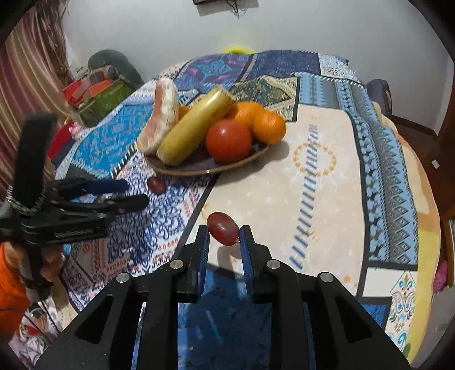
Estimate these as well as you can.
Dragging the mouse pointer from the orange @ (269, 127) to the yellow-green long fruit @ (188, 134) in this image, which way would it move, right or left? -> left
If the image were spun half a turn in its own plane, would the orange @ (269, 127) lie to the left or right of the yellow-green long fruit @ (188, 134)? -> left
